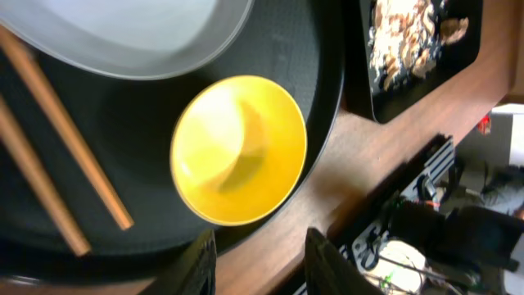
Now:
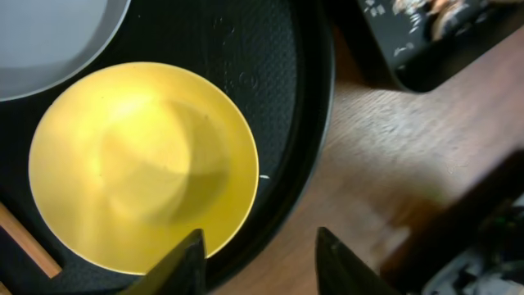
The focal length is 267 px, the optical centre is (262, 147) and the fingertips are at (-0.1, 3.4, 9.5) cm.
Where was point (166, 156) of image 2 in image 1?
[229, 139]
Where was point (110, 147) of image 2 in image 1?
[195, 127]
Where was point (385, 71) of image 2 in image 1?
[368, 104]
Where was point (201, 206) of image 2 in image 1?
[243, 180]
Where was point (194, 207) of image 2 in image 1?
[238, 180]
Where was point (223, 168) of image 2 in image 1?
[260, 154]
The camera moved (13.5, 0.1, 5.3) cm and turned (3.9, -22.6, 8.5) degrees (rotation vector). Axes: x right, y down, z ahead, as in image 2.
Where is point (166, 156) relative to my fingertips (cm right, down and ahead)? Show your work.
Same point in image 1: (229, 139)
Lens distortion: small
Without the rotation = (229, 139) rotated by (-3.9, 22.6, -8.5) degrees = (337, 154)
Parallax in x = 337 - 166 = 171 px
Pixels from centre = 337 - 262 = 75 px
Depth = (focal length · move right - pixels from centre · move ahead) / parallax = (267 · 13.5 - 75 · 5.3) / 171 = (3604.5 - 397.5) / 171 = 3207 / 171 = 18.8 cm
Right of the camera = (x - centre x) · depth / focal length = (166 - 262) · 18.8 / 267 = -6.8 cm
Down from the camera = (y - centre y) · depth / focal length = (156 - 147) · 18.8 / 267 = 0.6 cm
From the fingertips = (right, down, depth) - fingertips = (-6.8, 0.6, 18.8) - (-0.1, 3.4, 9.5) = (-6.7, -2.8, 9.3) cm
Would closing now pinch that exact spot? no
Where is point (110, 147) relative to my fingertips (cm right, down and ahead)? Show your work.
Same point in image 1: (195, 127)
Lens distortion: small
Without the rotation = (195, 127) rotated by (-3.9, 22.6, -8.5) degrees = (301, 148)
Parallax in x = 301 - 110 = 191 px
Pixels from centre = 301 - 262 = 39 px
Depth = (focal length · move right - pixels from centre · move ahead) / parallax = (267 · 13.5 - 39 · 5.3) / 191 = (3604.5 - 206.7) / 191 = 3397.8 / 191 = 17.8 cm
Right of the camera ≈ -10.3 cm
Down from the camera ≈ -0.1 cm
From the fingertips = (right, down, depth) - fingertips = (-10.3, -0.1, 17.8) - (-0.1, 3.4, 9.5) = (-10.2, -3.5, 8.3) cm
Would closing now pinch that exact spot? no
